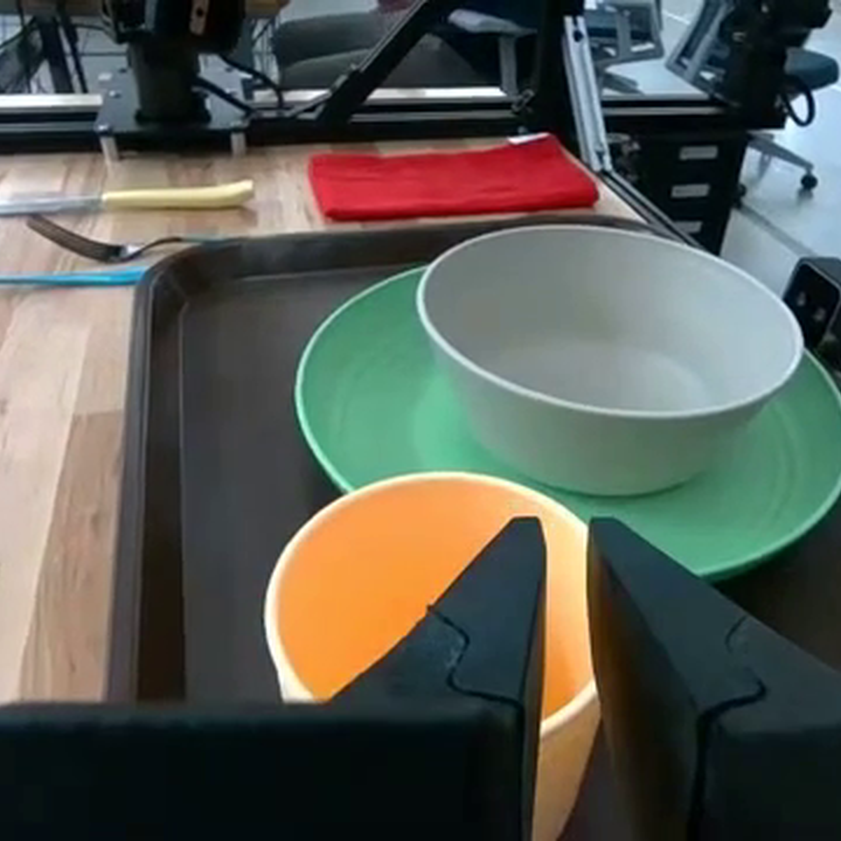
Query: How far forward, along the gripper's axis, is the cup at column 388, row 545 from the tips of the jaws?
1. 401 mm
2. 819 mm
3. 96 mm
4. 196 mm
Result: 3
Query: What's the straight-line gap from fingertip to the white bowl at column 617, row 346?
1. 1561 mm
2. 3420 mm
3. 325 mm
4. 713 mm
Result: 3
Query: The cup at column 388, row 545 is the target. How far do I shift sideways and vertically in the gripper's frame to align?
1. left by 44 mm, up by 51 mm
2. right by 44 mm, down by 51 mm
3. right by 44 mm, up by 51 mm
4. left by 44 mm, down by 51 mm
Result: 4
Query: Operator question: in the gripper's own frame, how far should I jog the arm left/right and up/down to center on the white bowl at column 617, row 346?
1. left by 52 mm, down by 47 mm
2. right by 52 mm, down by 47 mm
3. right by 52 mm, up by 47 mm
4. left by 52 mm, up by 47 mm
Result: 2
